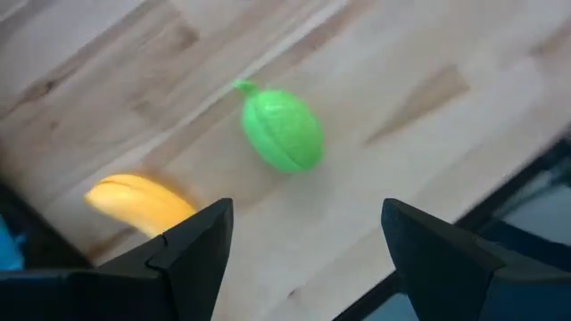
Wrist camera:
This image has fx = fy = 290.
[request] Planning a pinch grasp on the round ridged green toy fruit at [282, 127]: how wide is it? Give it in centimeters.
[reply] ~5.2 cm
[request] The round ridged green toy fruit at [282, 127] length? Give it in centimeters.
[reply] ~8.6 cm
